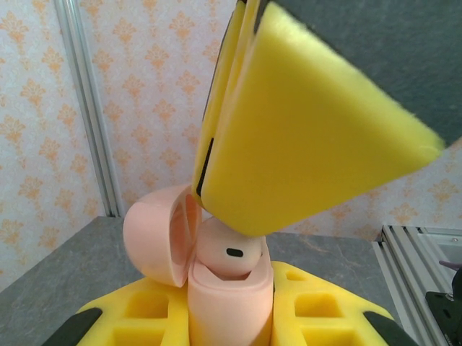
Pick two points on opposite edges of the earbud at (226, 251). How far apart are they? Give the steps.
True size ~ 1.5 cm
Opposite edges: (197, 239), (256, 264)
Size in the image = sqrt((256 - 197)**2 + (264 - 239)**2) = 64 px
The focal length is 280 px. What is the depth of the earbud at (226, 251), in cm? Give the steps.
Depth = focal length * true size / size in the image = 280 * 1.5 / 64 = 6.6 cm
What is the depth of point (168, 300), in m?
0.065
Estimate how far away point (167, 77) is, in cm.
66.3
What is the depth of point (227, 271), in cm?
6.3
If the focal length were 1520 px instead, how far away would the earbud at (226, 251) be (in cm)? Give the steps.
Depth = focal length * true size / size in the image = 1520 * 1.5 / 64 = 35.6 cm
